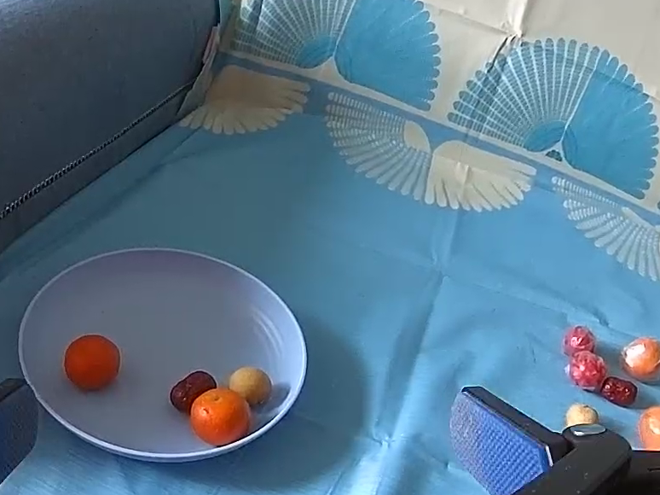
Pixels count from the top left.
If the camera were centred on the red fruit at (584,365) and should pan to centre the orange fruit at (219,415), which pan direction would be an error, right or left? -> Right.
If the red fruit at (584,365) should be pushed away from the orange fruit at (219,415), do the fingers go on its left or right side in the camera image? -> Left.
